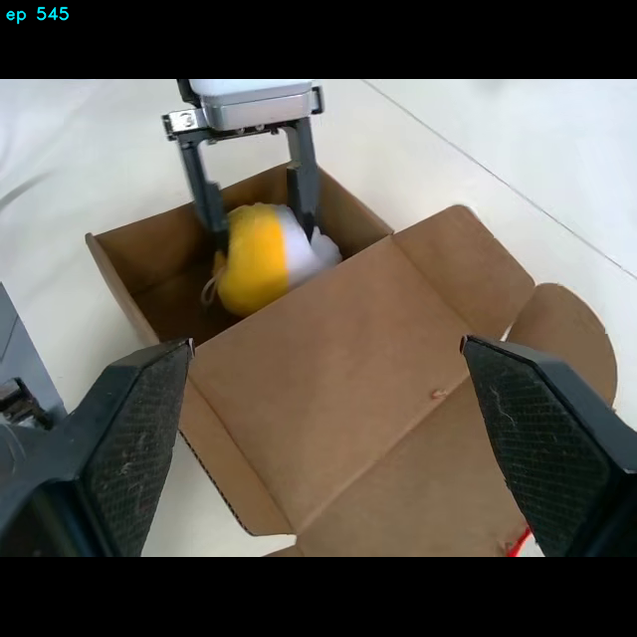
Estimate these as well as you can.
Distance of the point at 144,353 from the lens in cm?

8.5

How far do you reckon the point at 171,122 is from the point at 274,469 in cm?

17.2

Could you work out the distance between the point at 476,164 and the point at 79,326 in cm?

36.4

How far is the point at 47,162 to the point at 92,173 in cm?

4.0

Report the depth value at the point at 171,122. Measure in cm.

18.8

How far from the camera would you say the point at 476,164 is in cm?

37.5

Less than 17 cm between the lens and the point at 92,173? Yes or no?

No

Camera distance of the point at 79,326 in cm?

24.9

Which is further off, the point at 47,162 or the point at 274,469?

point at 47,162

